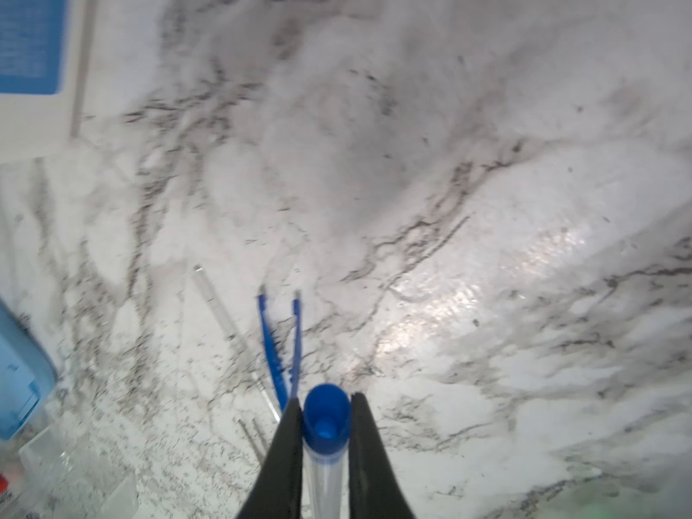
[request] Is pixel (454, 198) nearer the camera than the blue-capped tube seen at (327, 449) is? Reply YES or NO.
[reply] NO.
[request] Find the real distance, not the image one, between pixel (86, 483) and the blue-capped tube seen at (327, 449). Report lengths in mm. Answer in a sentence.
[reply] The direct distance between pixel (86, 483) and the blue-capped tube seen at (327, 449) works out to 526 millimeters.
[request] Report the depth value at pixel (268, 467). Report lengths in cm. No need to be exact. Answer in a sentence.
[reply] Along the camera's viewing axis, pixel (268, 467) is 7 centimeters out.
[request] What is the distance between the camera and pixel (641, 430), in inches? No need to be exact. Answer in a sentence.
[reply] Along the camera's viewing axis, pixel (641, 430) is 6 inches out.
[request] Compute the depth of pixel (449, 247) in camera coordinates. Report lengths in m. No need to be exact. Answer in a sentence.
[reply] Looking through the camera, pixel (449, 247) is about 0.14 meters away.
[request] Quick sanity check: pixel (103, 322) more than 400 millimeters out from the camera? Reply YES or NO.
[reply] NO.
